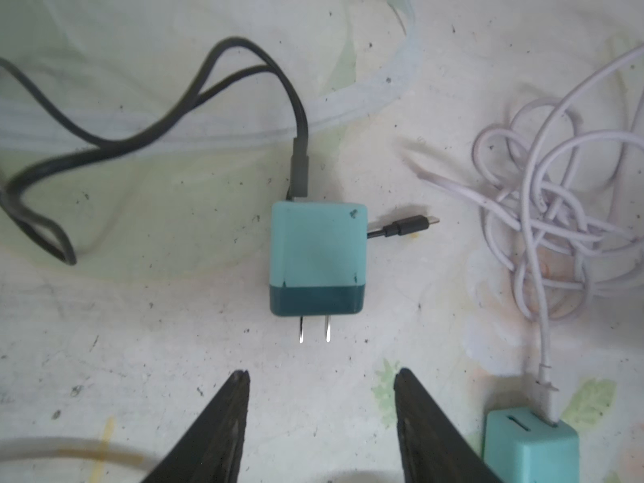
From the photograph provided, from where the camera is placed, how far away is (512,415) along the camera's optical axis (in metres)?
0.159

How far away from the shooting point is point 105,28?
0.118 meters

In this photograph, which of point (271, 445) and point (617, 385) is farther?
point (617, 385)

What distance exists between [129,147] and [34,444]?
126mm

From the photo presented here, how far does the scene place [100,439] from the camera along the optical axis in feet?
0.404

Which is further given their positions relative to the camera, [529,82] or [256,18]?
[529,82]

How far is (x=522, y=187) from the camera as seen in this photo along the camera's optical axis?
135 mm

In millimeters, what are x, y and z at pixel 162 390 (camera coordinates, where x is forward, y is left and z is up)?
(128, 73, -64)

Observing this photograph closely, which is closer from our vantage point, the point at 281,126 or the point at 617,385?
the point at 281,126

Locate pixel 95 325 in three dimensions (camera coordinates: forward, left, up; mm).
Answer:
(121, 100, -34)

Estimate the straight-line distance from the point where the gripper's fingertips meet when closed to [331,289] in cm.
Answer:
3.5

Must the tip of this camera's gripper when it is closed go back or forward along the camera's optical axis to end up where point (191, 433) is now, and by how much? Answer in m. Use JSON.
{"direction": "back", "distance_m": 0.027}

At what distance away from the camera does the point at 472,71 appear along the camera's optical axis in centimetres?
15.6

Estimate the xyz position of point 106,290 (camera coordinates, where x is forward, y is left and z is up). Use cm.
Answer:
(12.2, 9.6, -2.0)

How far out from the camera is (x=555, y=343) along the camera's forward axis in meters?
0.174

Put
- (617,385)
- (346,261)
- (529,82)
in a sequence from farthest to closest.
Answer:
(617,385) → (529,82) → (346,261)

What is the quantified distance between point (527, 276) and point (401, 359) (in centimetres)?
9.3

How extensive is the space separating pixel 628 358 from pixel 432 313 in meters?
0.157

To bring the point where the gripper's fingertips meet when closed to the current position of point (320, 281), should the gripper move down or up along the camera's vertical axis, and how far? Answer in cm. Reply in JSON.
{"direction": "up", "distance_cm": 3.2}

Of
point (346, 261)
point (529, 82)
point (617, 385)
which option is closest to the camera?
point (346, 261)

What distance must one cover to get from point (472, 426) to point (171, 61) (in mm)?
244

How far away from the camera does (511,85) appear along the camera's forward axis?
0.162m

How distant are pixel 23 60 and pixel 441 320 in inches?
9.03

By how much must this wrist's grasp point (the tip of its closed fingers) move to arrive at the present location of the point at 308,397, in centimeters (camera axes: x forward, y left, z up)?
(4.5, 0.8, -2.7)

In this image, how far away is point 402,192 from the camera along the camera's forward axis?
0.149 m

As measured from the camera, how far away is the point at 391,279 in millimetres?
150

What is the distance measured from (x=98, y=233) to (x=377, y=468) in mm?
178
